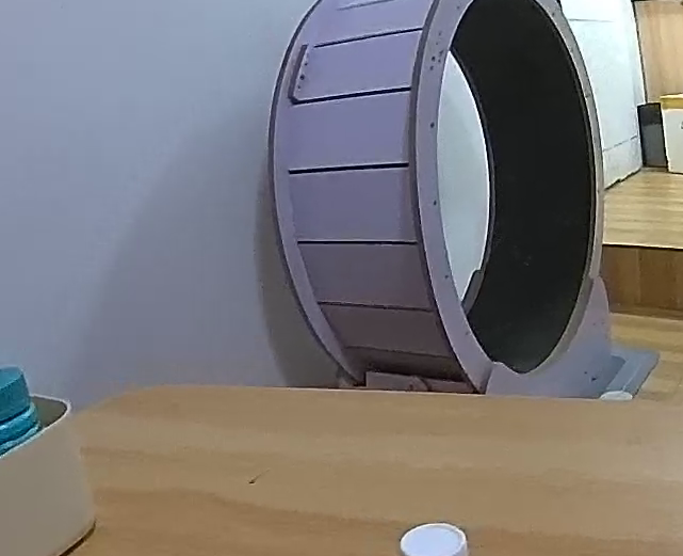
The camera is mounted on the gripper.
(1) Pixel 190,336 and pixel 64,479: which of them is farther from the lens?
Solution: pixel 190,336
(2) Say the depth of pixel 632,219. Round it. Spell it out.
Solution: eight feet
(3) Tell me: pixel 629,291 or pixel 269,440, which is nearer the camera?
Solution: pixel 269,440
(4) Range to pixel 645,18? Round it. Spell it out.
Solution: eleven feet
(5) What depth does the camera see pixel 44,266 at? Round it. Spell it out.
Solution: four feet
